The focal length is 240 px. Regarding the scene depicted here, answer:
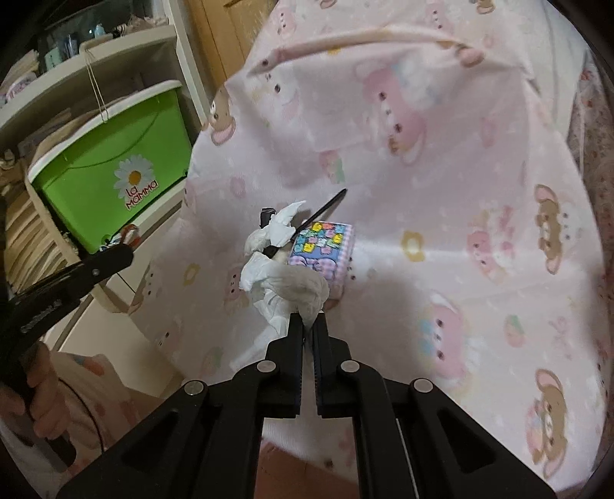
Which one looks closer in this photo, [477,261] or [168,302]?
[477,261]

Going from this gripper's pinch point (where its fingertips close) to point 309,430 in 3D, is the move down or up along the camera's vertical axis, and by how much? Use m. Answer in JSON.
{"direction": "down", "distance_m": 0.080}

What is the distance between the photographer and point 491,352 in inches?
5.11

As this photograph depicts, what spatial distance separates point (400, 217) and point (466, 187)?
0.230 ft

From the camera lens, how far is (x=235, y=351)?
18.8cm

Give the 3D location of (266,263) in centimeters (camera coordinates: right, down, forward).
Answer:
(-2.1, 0.2, 12.3)

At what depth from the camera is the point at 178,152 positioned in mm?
508

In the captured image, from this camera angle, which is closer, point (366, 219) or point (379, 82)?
point (379, 82)

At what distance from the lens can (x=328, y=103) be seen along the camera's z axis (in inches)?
6.60

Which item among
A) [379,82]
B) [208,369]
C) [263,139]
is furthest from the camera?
[263,139]

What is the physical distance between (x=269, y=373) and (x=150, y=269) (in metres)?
0.30

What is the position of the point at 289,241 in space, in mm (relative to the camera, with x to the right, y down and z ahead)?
(-16, -17, 227)

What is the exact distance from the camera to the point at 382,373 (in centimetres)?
14.9

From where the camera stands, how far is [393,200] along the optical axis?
199 mm

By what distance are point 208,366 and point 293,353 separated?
0.452 ft

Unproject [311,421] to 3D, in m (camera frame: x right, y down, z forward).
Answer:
(0.003, 0.111, 0.134)

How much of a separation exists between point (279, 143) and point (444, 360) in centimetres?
23.7

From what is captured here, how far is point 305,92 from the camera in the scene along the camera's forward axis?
17.0cm

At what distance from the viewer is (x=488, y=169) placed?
144mm

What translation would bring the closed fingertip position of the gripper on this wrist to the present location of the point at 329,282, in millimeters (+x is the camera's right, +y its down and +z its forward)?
(17, -17, 60)

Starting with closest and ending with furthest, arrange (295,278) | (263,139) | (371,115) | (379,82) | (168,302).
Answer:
(295,278) → (379,82) → (371,115) → (263,139) → (168,302)

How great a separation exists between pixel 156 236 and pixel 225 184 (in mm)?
335

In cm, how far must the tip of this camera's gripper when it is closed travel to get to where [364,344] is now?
6.6

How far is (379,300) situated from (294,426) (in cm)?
12.4

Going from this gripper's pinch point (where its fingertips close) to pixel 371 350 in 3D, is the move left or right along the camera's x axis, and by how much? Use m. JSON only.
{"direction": "right", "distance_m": 0.048}

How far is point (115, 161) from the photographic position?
355 mm
